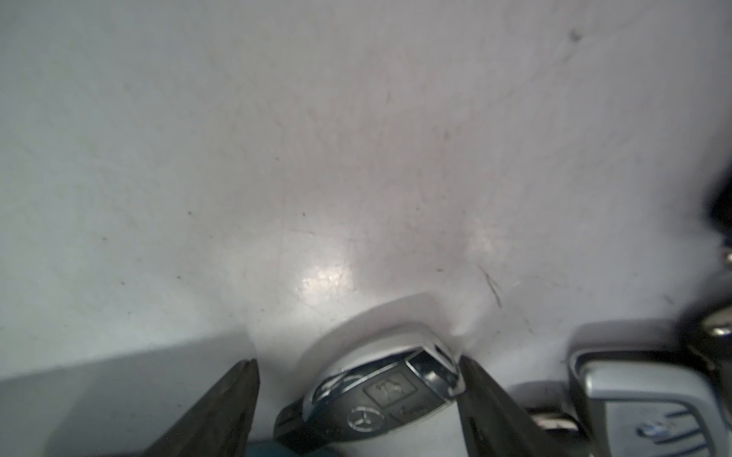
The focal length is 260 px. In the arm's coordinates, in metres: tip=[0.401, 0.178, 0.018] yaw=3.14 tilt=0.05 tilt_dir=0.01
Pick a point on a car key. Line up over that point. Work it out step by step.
Car key: at (379, 391)
Going straight down, the gripper lands at: (359, 374)
Offset right in the picture ≈ 0.007 m
Offset up in the picture ≈ 0.006 m (measured parallel to the ground, though from here the point appears below the landing spot)
Picture right, in the arm's axes = (cos(yaw), sin(yaw)) = (cos(3.14), sin(3.14)) = (-1.000, 0.002)
Picture up, in the arm's axes = (-sin(yaw), cos(yaw)) = (-0.002, -1.000)
Move = offset right * picture right + offset up * picture up = 0.007 * (-1.000, 0.002) + 0.006 * (-0.002, -1.000) = (-0.007, -0.006) m
Goal = tip + move = (0.401, 0.178) + (-0.007, -0.006) = (0.394, 0.172) m
Distance to move = sqrt((-0.007)^2 + (-0.006)^2) = 0.009 m
Lined up before the move (within 0.02 m)? 0.009 < 0.02, so yes
